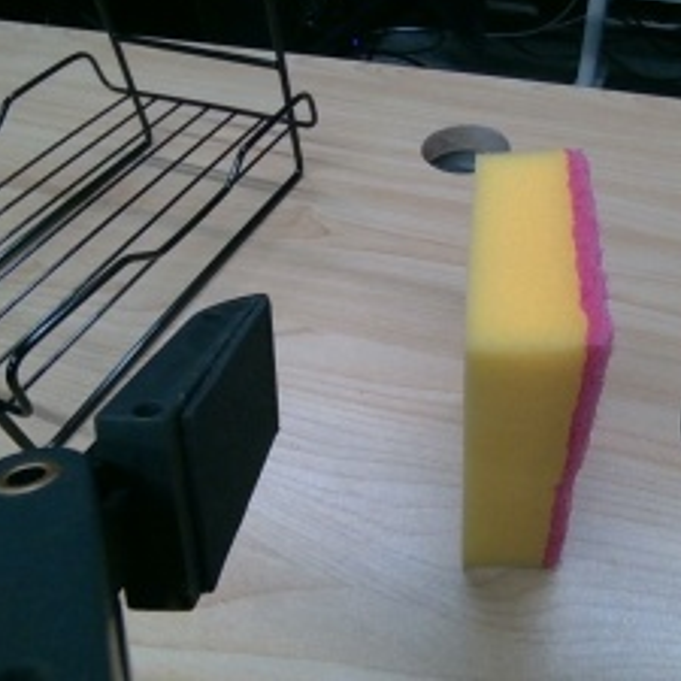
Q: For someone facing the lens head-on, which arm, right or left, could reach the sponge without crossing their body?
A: Left
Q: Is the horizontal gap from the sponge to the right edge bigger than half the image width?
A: No
